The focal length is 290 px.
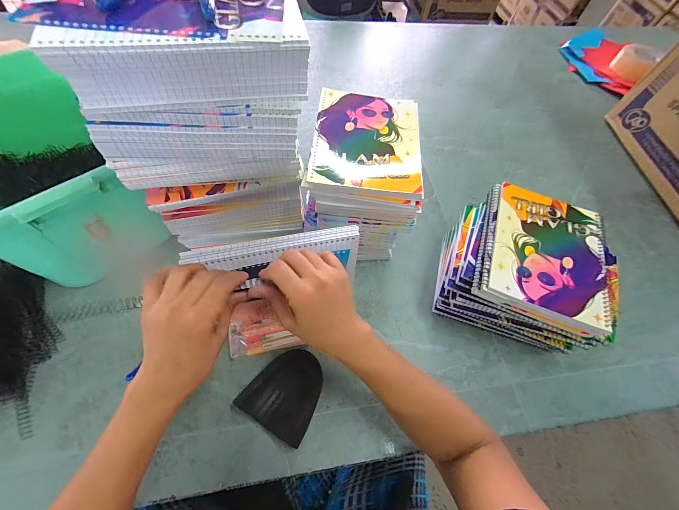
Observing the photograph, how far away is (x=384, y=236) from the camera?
0.455 metres

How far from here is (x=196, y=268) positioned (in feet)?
0.869

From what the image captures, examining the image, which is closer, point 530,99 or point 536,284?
point 536,284

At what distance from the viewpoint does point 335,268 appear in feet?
0.976

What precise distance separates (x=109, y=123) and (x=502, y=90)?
1.039m

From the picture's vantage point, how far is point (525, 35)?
1059mm

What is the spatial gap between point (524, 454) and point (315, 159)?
1537 mm

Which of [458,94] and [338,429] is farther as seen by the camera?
[458,94]

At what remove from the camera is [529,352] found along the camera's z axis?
0.468 meters

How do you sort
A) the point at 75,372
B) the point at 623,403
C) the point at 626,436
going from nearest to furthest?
the point at 75,372 → the point at 623,403 → the point at 626,436

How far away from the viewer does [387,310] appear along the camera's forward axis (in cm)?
48.4

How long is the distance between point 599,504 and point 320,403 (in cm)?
153.0

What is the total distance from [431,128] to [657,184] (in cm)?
53.3

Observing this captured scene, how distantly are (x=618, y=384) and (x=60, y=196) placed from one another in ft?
2.718

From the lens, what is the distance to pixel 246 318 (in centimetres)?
35.0

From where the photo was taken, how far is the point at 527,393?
0.441m

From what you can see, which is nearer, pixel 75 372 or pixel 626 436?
pixel 75 372

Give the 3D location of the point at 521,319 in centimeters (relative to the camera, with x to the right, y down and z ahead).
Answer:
(25.7, 9.1, 40.8)

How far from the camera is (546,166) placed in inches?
27.16

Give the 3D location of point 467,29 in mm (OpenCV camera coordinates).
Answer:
(465, -818, 1051)

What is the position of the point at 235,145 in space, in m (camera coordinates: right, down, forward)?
(-0.109, -0.115, 0.304)

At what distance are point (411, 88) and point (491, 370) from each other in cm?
76.5

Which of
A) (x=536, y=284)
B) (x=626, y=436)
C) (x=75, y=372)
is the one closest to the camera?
(x=536, y=284)
